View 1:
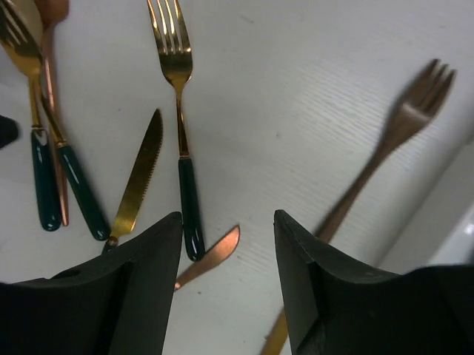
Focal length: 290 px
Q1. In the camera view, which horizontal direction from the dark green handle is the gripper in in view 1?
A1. Right.

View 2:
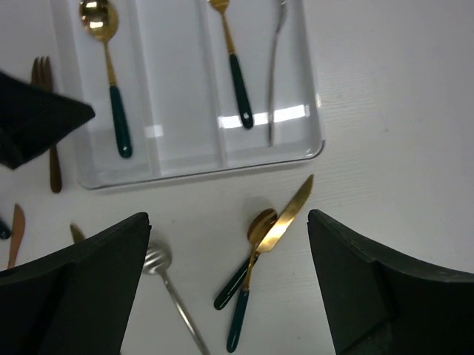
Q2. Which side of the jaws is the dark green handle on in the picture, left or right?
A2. Left.

